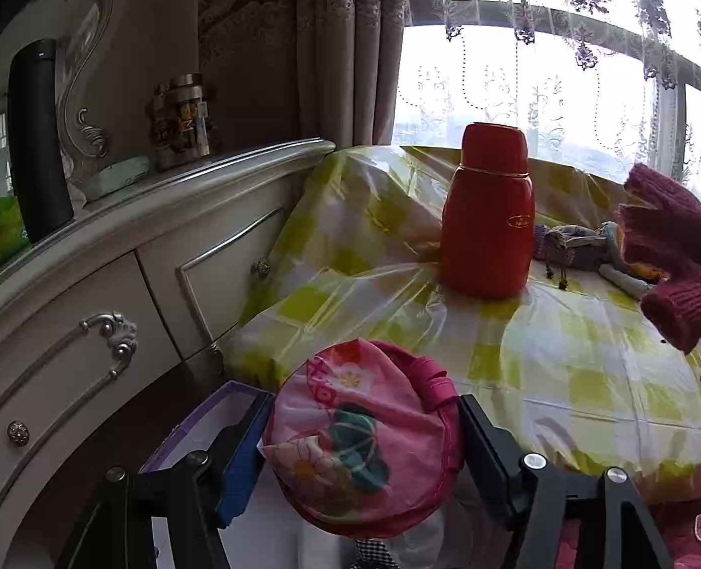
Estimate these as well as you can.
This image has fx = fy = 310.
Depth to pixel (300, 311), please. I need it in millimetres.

About 335 millimetres

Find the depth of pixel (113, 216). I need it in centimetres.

About 21.0 centimetres

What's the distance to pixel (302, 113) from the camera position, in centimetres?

About 52.9 centimetres

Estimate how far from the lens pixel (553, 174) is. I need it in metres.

About 0.554 metres

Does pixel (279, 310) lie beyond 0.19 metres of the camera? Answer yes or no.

Yes

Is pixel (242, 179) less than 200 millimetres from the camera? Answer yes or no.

No

